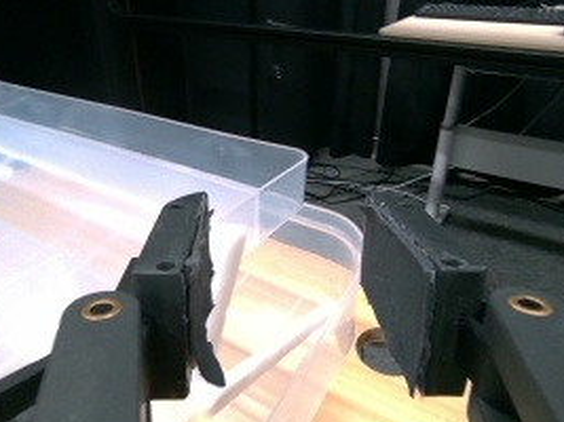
how far away is the spot at (516,226) from the camera in this shot
A: 1.02 metres B: 1.72 metres C: 2.88 metres
=> B
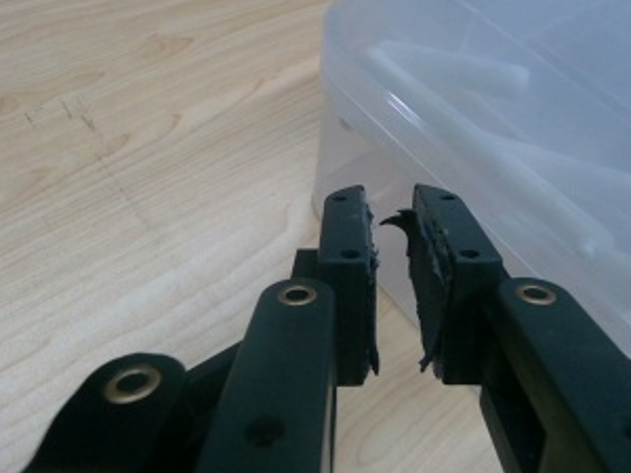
how far away is the spot at (613,419) from the camera in this shot
A: 0.03 metres B: 0.10 metres C: 0.07 metres D: 0.05 metres
=> D
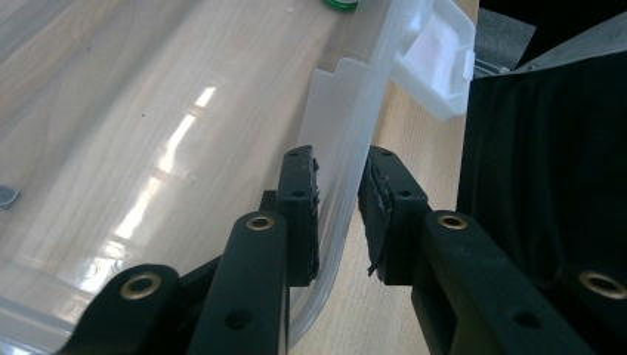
how far away is the spot at (509,93) from the camera in this shot
A: 0.05 metres B: 0.15 metres C: 0.27 metres D: 0.09 metres
=> C
